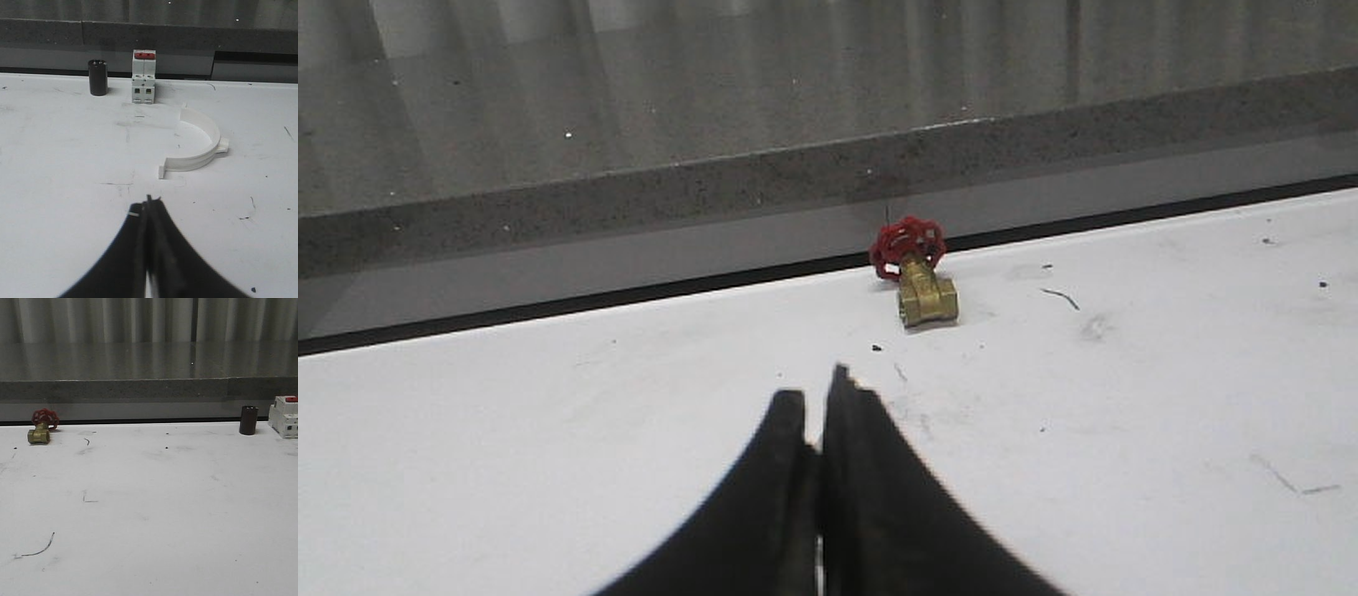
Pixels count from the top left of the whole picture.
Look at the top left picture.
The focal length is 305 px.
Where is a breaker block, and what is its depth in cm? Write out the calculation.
Pixel: (143, 77)
Endpoints: (131, 76), (154, 77)
Span in pixels = √((154 − 131)² + (77 − 76)²) = 23 px
True span ≈ 3.5 cm
Distance = focal length × true span / span in pixels = 305 × 3.5 / 23 = 46.4 cm
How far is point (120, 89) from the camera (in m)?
0.52
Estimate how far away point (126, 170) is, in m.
0.36
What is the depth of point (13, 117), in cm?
44.1
